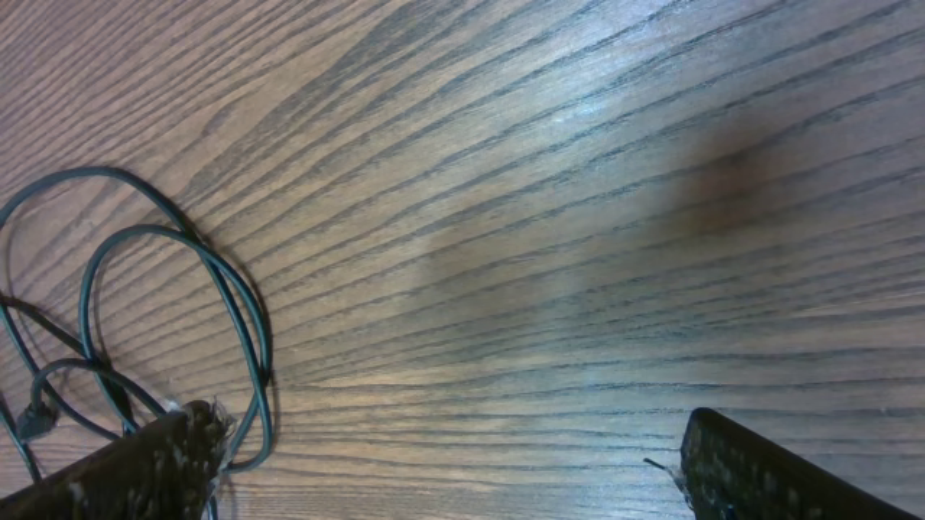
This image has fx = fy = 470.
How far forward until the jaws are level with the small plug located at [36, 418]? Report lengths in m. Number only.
0.158
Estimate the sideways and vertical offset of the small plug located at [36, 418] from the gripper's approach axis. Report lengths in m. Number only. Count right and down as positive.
(-0.276, 0.150)
